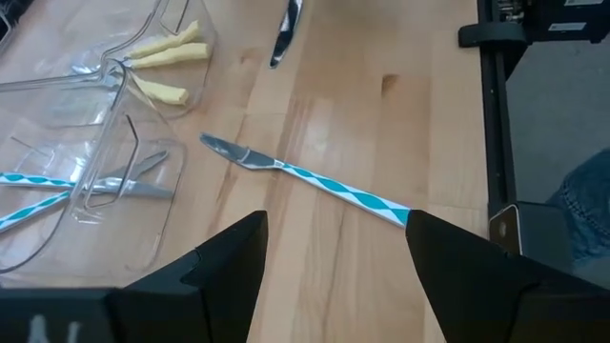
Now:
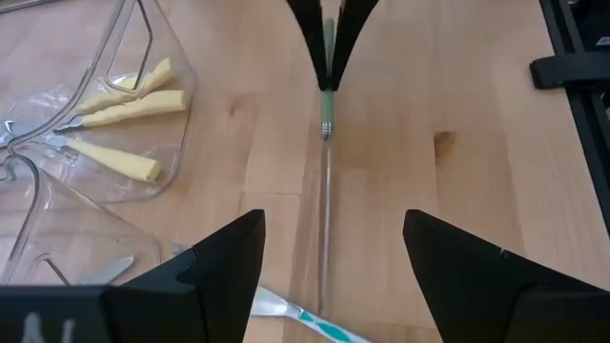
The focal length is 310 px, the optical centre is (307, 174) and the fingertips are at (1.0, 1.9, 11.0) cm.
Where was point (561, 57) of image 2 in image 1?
[482, 24]
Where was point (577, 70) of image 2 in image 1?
[488, 33]
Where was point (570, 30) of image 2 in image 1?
[493, 6]
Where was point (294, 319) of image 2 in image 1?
[279, 168]
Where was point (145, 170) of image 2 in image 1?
[177, 94]
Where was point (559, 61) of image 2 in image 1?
[480, 27]
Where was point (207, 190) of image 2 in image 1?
[220, 111]
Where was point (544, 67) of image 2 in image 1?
[468, 31]
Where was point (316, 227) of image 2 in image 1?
[294, 133]
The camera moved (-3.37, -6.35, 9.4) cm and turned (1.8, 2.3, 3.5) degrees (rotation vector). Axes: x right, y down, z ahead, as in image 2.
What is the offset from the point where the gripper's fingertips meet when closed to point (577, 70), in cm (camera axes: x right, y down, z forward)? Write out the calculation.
Same point in image 1: (488, 33)
Lens distortion: small
With the camera's turn undone = (488, 33) rotated by (-1.8, -2.3, -3.5) degrees = (461, 37)
Disparity in x = 461 - 577 = -116 px
Pixels from centre = 461 - 307 = 154 px
Depth = (focal length * move right - pixels from centre * move ahead) / disparity = (310 * (-3.37) - 154 * 9.4) / (-116) = (-1044.7 - 1447.6) / (-116) = -2492.3 / (-116) = 21.5 cm
Right of the camera: about 19.0 cm
Down from the camera: about -7.4 cm
From the fingertips = (right, down, depth) - fingertips = (19.0, -7.4, 21.5) - (1.0, 1.9, 11.0) = (18.0, -9.3, 10.5) cm
Between the fingers? no
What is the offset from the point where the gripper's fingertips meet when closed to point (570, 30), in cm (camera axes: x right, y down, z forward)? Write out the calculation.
Same point in image 1: (493, 6)
Lens distortion: small
With the camera's turn undone = (493, 6) rotated by (-1.8, -2.3, -3.5) degrees = (464, 12)
Disparity in x = 464 - 570 = -106 px
Pixels from centre = 464 - 307 = 157 px
Depth = (focal length * move right - pixels from centre * move ahead) / disparity = (310 * (-3.37) - 157 * 9.4) / (-106) = (-1044.7 - 1475.8) / (-106) = -2520.5 / (-106) = 23.8 cm
Right of the camera: about 20.5 cm
Down from the camera: about -11.3 cm
From the fingertips = (right, down, depth) - fingertips = (20.5, -11.3, 23.8) - (1.0, 1.9, 11.0) = (19.5, -13.2, 12.8) cm
Between the fingers? no
